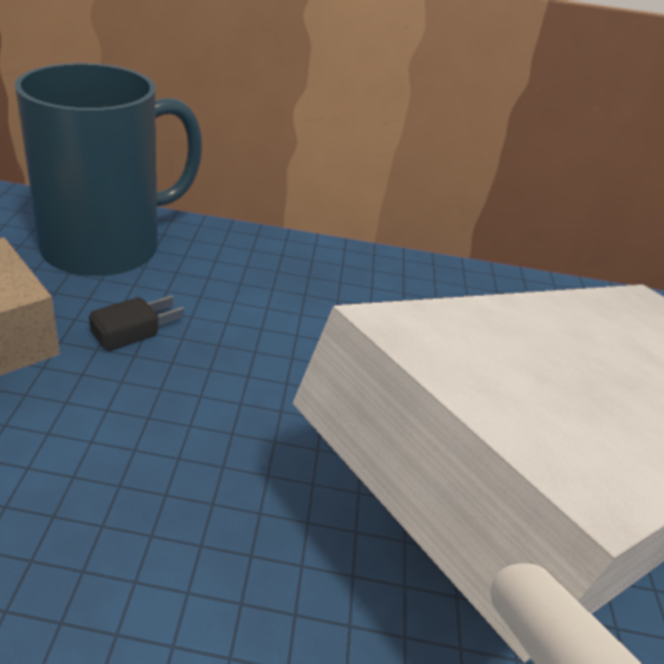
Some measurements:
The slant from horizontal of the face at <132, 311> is 1°.
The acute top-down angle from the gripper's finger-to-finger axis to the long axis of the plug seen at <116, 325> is 35°.
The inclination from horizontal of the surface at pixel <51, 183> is 90°.
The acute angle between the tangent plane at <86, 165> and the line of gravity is 0°.
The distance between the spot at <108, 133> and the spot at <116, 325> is 10.5 cm.
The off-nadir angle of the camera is 52°.
